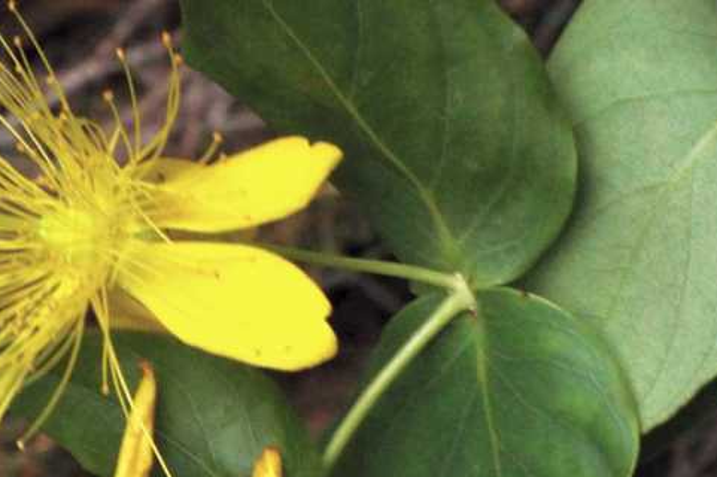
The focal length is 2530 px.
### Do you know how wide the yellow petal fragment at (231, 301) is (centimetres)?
0.7 cm

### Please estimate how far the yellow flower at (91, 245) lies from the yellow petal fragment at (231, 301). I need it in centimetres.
1.4 cm

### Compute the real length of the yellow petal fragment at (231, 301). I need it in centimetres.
1.5 cm

